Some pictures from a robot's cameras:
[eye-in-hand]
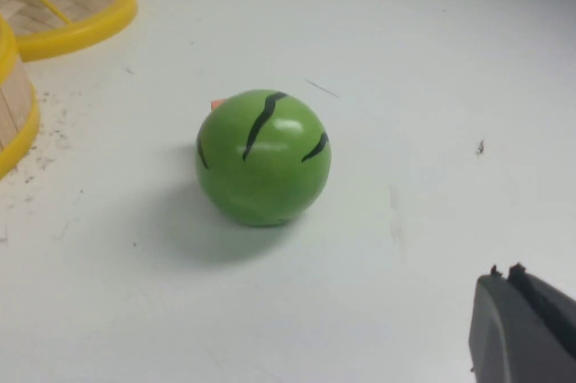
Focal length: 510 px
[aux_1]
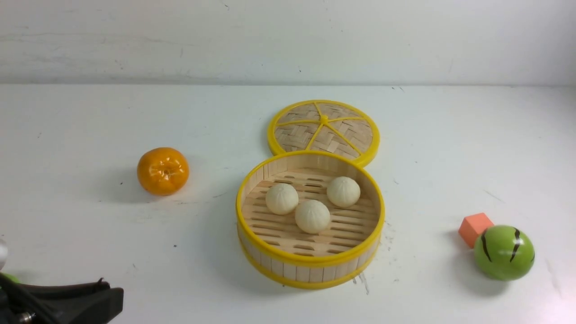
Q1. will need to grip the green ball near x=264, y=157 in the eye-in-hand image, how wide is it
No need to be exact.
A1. About 72 mm

